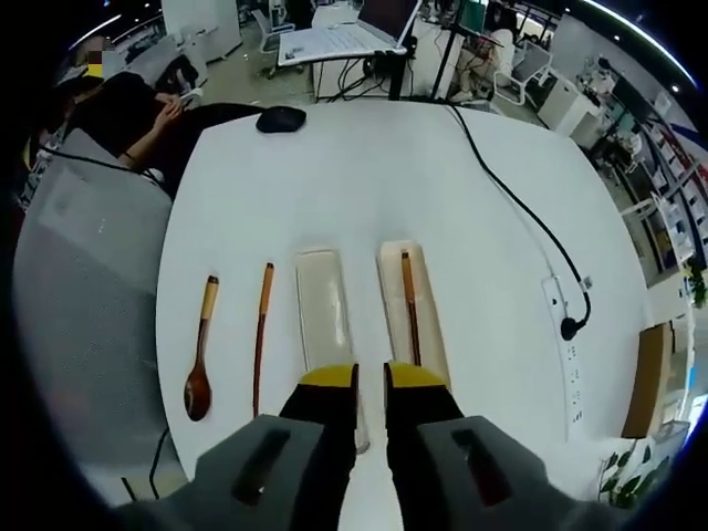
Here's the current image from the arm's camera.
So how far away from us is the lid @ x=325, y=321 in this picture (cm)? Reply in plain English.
The camera sees the lid @ x=325, y=321 at a depth of 24.6cm.
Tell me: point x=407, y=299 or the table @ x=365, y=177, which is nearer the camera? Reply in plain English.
In the depth comparison of point x=407, y=299 and the table @ x=365, y=177, the closer one is point x=407, y=299.
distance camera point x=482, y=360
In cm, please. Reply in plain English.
The z-distance from the camera to point x=482, y=360 is 23.8cm.
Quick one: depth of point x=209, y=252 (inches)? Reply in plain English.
Point x=209, y=252 lies at roughly 10.5in from the camera.
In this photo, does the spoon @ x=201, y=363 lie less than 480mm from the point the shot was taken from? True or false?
true
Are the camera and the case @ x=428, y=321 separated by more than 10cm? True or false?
true
